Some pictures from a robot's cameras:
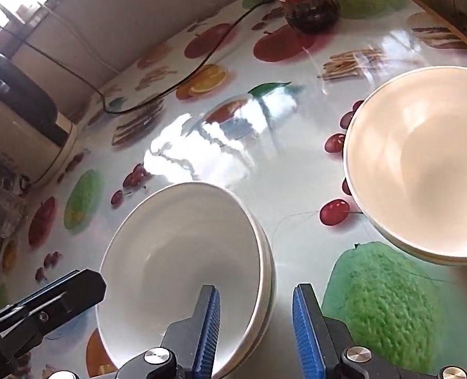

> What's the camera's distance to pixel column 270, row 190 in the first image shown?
24.0 centimetres
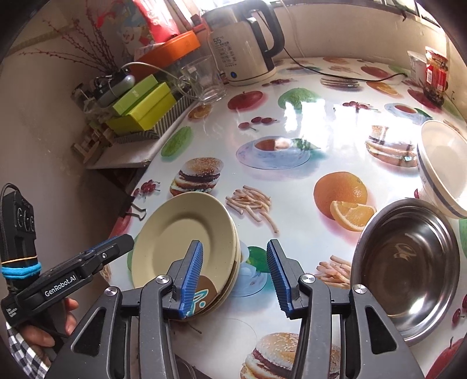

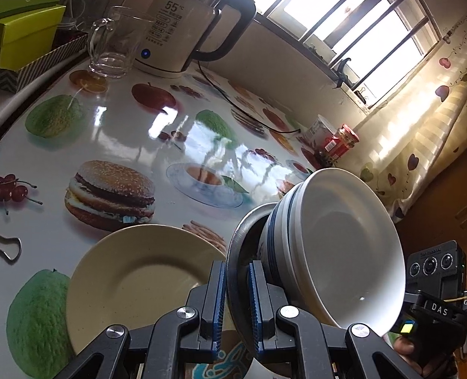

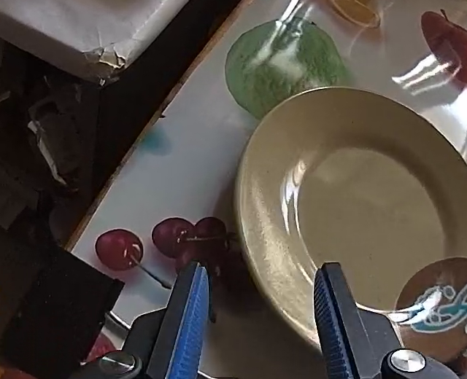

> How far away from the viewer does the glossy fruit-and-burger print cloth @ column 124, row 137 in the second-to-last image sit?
26.4 centimetres
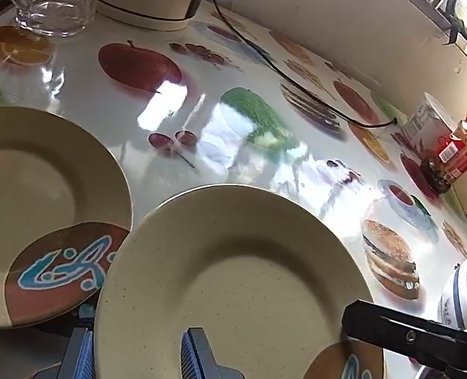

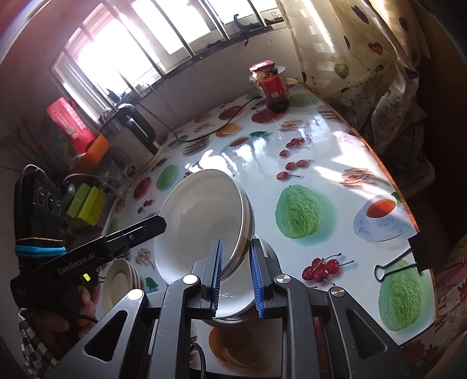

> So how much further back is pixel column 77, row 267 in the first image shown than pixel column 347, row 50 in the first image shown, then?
4.7 centimetres
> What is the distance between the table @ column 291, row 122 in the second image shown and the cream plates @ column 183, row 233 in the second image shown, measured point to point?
23.3 centimetres
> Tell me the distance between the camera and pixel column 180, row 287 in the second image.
7.2 centimetres
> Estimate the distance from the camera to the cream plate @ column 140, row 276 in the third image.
15.6 centimetres
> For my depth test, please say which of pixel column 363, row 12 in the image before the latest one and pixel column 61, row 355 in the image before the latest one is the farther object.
Pixel column 363, row 12 in the image before the latest one
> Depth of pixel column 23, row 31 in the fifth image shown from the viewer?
29.2 centimetres
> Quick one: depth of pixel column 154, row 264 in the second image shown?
19.5 centimetres
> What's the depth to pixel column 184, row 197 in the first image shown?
18.1 centimetres
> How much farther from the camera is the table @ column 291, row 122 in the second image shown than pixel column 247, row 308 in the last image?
11.2 centimetres
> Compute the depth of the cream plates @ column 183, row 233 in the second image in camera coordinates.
20.2 centimetres
